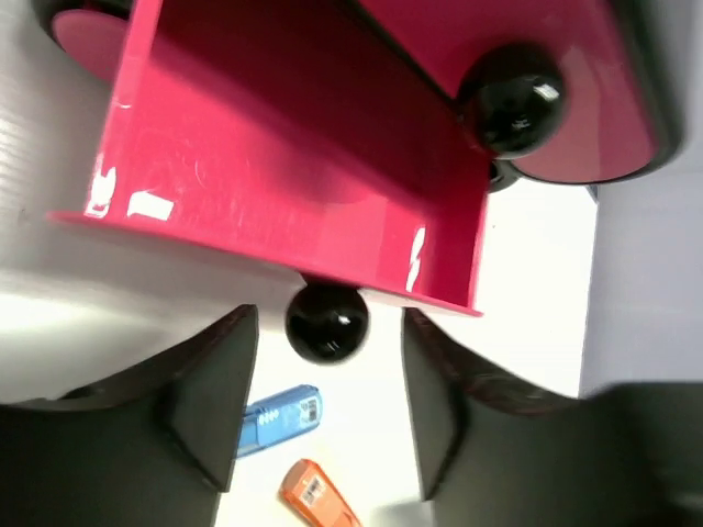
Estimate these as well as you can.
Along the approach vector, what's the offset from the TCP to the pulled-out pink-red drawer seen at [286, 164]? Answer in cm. 6.0 centimeters
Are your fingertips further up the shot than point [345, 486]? yes
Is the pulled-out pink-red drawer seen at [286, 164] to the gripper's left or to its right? left
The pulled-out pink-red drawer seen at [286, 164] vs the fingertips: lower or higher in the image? higher
